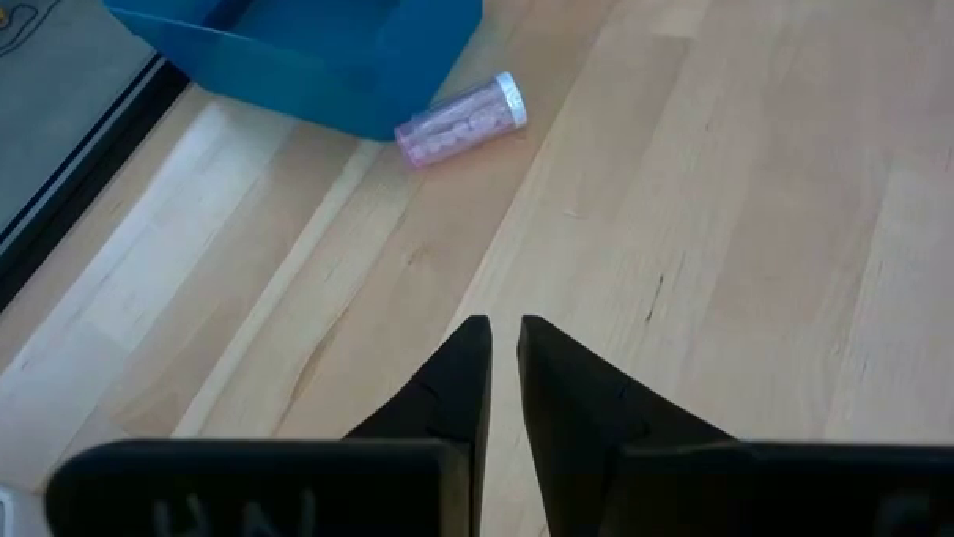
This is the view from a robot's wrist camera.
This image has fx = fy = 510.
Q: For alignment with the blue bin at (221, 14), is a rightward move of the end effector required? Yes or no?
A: No.
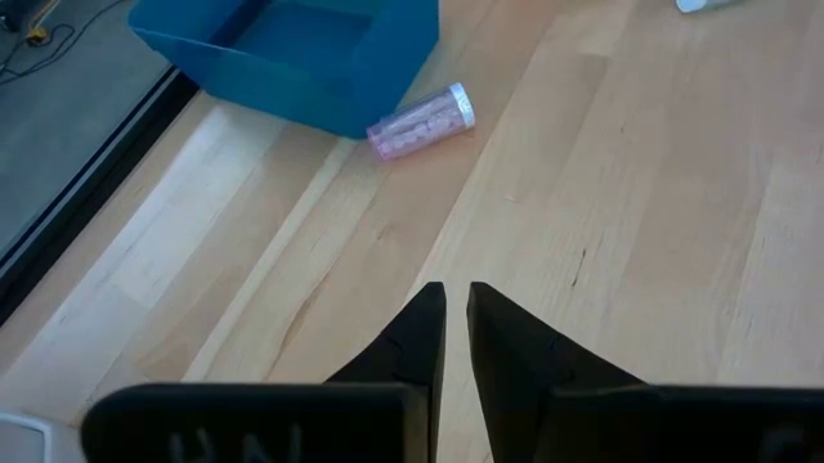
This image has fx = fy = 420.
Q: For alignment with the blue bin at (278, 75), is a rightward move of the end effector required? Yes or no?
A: No.
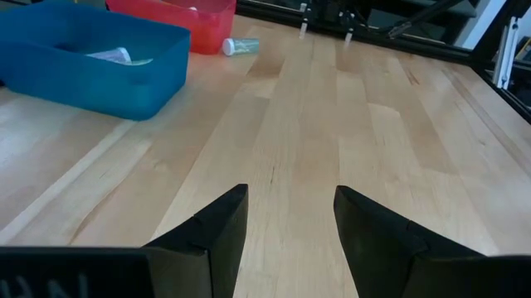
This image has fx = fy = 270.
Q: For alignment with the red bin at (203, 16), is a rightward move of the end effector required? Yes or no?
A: No.
